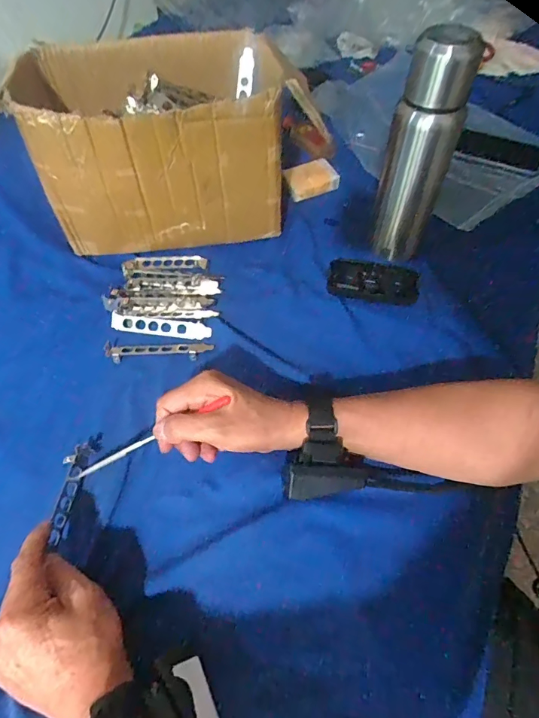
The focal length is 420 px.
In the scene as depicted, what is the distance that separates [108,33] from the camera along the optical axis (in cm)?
123.6

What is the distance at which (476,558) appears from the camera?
367mm

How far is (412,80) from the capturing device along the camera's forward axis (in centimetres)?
42.8

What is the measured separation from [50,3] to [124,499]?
1.273m

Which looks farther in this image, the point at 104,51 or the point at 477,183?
the point at 477,183

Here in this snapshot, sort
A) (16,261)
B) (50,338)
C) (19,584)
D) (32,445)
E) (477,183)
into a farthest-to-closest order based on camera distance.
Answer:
(477,183)
(16,261)
(50,338)
(32,445)
(19,584)

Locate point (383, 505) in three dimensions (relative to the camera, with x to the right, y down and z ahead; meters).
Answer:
(0.104, 0.133, 0.384)

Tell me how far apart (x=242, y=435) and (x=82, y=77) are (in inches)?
20.88

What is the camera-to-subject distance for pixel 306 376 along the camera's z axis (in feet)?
1.532

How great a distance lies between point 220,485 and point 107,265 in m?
0.357

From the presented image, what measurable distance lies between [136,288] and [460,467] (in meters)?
0.420

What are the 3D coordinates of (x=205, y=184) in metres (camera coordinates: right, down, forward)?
(-0.077, -0.209, 0.507)

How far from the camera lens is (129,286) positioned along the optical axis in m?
0.539

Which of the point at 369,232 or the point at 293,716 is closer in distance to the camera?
the point at 293,716

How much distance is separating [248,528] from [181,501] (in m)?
0.070

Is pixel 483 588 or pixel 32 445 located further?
pixel 32 445

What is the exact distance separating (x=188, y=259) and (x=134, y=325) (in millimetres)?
128

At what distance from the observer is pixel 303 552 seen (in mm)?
373

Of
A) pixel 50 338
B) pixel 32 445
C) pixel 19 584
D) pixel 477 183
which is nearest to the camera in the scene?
pixel 19 584

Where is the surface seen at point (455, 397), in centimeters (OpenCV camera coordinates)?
(16.6, 3.5, 37.6)

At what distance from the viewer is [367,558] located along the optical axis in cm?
37.1

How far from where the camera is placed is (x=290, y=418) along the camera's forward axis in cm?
37.5

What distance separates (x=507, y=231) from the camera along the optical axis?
0.611 m
